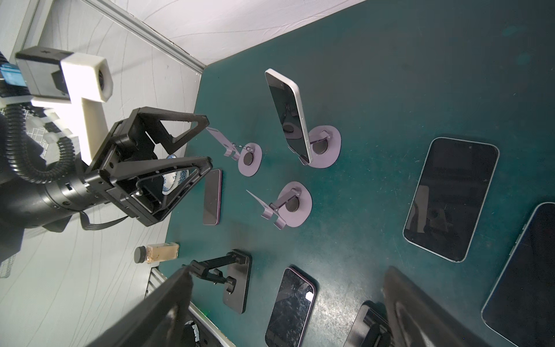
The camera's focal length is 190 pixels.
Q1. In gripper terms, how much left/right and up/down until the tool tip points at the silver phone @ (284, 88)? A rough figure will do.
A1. left by 2 mm / up by 62 mm

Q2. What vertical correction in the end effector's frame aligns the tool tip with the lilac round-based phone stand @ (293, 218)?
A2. down by 179 mm

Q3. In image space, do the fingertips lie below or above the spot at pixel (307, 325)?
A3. above

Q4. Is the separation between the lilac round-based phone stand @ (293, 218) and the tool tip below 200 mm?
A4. no

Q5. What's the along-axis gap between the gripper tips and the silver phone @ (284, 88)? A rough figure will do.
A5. approx. 204 mm

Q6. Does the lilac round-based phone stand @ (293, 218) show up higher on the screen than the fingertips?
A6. yes

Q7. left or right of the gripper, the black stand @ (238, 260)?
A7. left

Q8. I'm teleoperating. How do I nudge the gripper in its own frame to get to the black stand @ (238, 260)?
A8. left by 106 mm / down by 281 mm / forward by 242 mm

